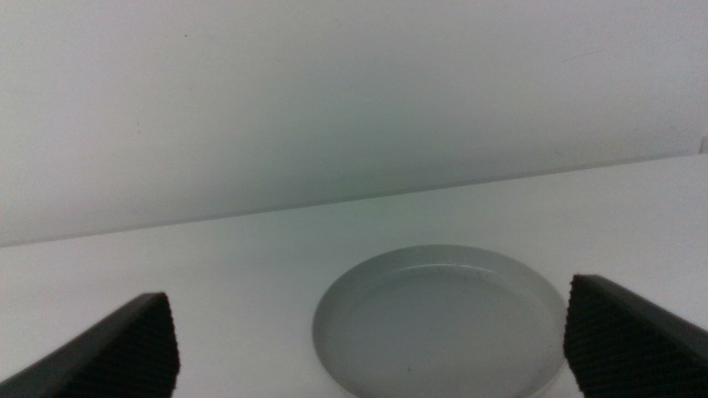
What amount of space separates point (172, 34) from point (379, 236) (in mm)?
332

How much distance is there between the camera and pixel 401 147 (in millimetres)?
665

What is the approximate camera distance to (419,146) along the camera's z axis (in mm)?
667

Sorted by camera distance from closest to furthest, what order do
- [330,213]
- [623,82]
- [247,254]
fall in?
[247,254] < [330,213] < [623,82]

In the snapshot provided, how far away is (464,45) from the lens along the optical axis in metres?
0.611

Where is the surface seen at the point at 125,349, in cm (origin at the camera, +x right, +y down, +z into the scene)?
(-4.3, 2.9, 9.7)

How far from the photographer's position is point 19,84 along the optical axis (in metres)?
0.585

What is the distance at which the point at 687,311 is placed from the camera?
1.240 feet

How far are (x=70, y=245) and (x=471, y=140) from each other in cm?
51.5

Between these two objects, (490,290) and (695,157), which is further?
(695,157)

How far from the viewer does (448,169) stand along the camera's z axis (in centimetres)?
68.6

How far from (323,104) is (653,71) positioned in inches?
16.82

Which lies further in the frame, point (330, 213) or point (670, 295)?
point (330, 213)

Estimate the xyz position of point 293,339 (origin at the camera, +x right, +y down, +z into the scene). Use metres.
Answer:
(-0.042, 0.110, 0.398)

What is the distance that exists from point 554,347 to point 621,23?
1.481 feet

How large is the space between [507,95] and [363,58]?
19.3cm

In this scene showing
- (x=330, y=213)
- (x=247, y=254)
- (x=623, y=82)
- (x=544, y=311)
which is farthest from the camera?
(x=623, y=82)

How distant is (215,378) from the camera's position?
1.205ft

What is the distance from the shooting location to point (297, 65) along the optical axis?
0.605 metres

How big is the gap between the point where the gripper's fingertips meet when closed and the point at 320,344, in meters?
0.281

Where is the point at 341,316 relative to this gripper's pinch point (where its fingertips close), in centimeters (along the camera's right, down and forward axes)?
(-1.2, 6.5, 30.1)

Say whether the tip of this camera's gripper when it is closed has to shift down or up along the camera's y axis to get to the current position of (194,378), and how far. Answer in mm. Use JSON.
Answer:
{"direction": "down", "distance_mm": 98}

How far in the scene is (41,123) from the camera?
608mm

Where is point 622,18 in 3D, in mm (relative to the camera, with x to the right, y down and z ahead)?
(335, -223, 610)

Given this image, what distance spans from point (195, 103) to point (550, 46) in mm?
443

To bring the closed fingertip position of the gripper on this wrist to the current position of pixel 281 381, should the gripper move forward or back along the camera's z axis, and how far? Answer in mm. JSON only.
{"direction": "forward", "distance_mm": 240}
